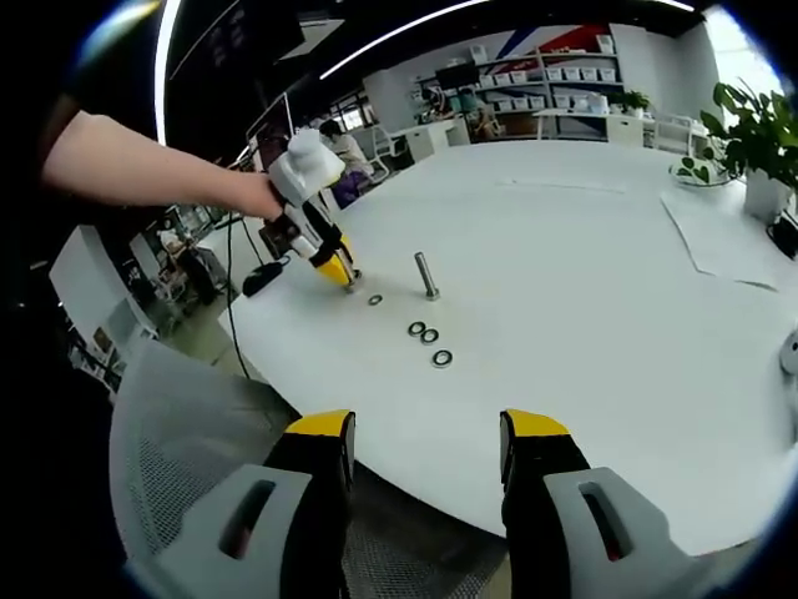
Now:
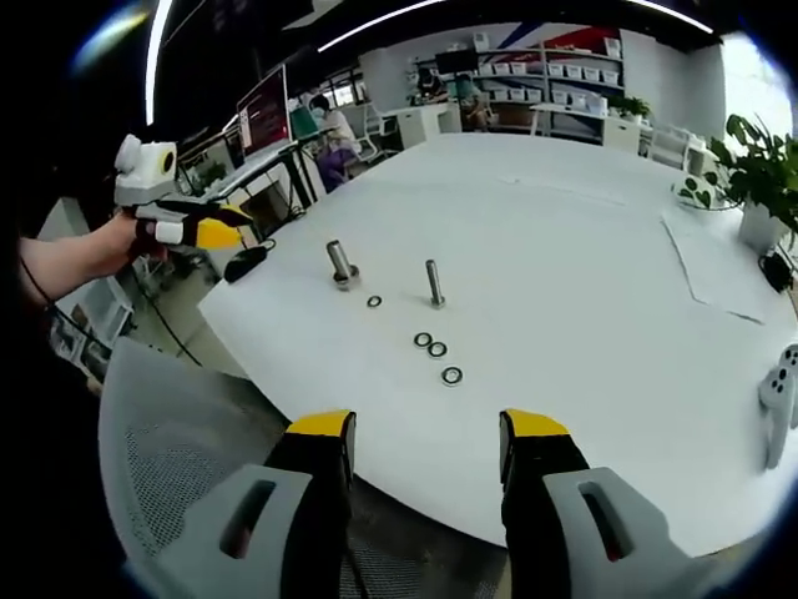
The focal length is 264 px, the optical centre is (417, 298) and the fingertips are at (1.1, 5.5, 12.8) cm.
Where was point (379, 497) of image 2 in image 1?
[386, 488]
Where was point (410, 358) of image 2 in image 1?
[405, 347]
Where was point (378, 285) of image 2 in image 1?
[379, 284]
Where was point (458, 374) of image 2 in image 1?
[447, 356]
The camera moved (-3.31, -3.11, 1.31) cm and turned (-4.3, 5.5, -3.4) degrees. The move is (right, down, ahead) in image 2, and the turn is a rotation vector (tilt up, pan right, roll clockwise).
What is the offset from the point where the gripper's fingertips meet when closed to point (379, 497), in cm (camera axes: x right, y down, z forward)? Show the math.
In image 1: (386, 488)
Lens distortion: too large to triangulate
Depth by eye ≈ 16.7 cm
Right of the camera ≈ -3.1 cm
Down from the camera ≈ 16.1 cm
Offset = (right, down, depth) − fingertips = (-3.1, 16.1, 16.7) − (1.1, 5.5, 12.8) = (-4.2, 10.6, 3.9) cm
Would the fingertips close on that exact spot? no
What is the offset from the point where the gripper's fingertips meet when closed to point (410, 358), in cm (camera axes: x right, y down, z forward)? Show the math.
In image 1: (405, 347)
Lens distortion: small
Corrected for the turn = (405, 347) rotated by (4.3, -5.5, 3.4) degrees = (377, 326)
Parallax in x = 377 − 410 = -33 px
Pixels from centre = 377 − 417 = -40 px
Depth = (focal length × move right − pixels from centre × move ahead) / parallax = (264 × (-3.31) − (-40) × 1.31) / (-33) = (-873.84 − (-52.4)) / (-33) = -821.44 / (-33) = 24.9 cm
Right of the camera ≈ -0.6 cm
Down from the camera ≈ 5.8 cm
Offset = (right, down, depth) − fingertips = (-0.6, 5.8, 24.9) − (1.1, 5.5, 12.8) = (-1.7, 0.3, 12.1) cm
Would the fingertips close on that exact spot? no
